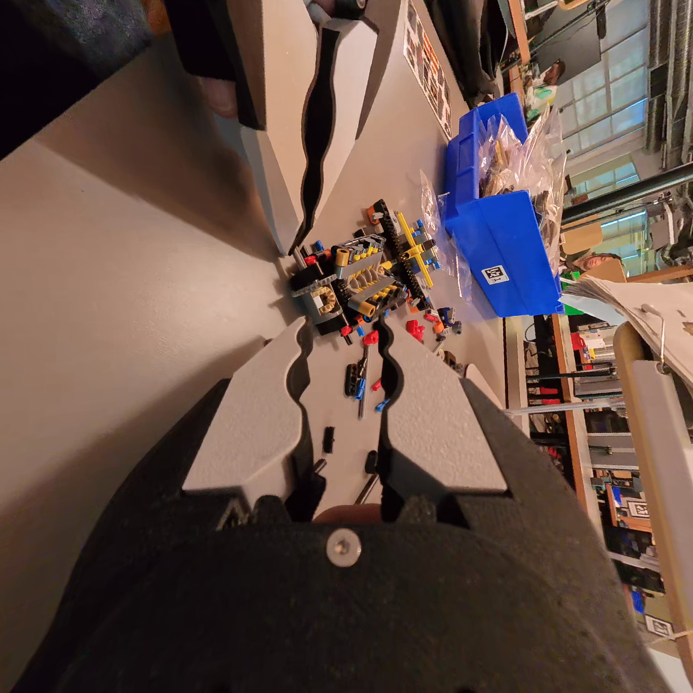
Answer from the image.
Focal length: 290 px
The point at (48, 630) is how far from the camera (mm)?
The estimated depth of the point at (48, 630) from the camera is 86 mm.
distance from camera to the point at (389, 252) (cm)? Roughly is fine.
The point at (389, 252) lies at roughly 26 cm from the camera.
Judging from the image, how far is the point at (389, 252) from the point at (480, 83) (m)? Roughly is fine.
Straight-line distance, the point at (389, 252) to the point at (480, 83): 0.64 m.
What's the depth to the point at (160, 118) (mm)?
The distance between the lens and the point at (160, 118) is 134 mm.
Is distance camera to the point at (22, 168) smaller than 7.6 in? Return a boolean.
True
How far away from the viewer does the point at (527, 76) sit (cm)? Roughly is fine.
The camera sees the point at (527, 76) at a depth of 339 cm.
